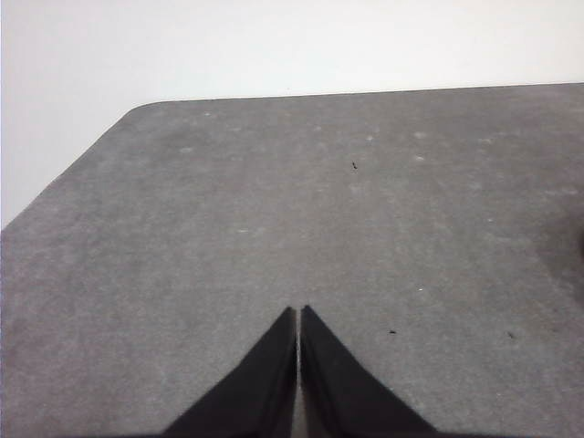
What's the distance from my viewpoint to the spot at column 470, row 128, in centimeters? Estimated at 54.4 centimeters.
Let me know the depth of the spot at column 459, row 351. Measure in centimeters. Around 25.0 centimeters.
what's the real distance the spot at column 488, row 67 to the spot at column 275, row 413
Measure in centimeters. Somewhere around 72.5 centimeters.
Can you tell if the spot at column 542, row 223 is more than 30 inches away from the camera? no
